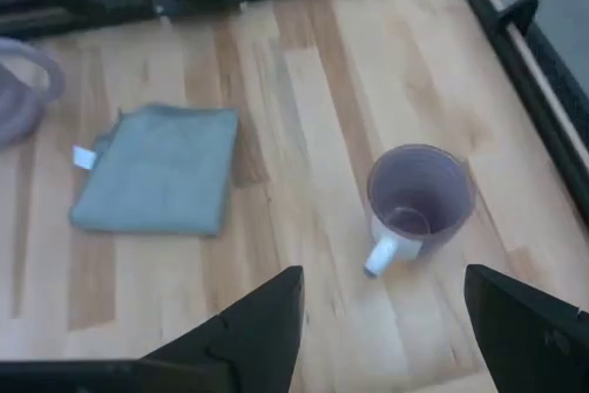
After spinning the image a full circle, would the ribbed lavender mug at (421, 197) lie right or left of centre?
right
To tow the ribbed lavender mug toward the nearer side edge of the picture, do you pull it right?
yes
Does the handle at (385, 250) lie within pixel columns width / 2 to width?
yes
